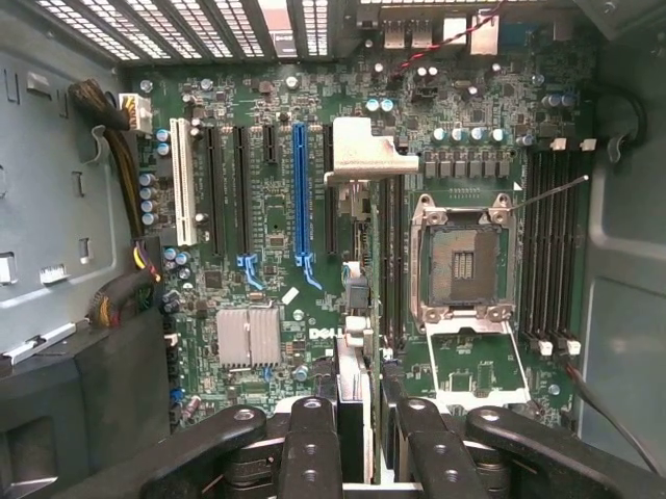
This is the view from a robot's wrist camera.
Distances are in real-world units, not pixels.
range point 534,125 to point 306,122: 0.16 m
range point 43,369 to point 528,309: 0.30 m
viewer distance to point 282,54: 0.26 m
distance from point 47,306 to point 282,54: 0.20 m
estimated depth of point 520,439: 0.09 m
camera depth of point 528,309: 0.30 m
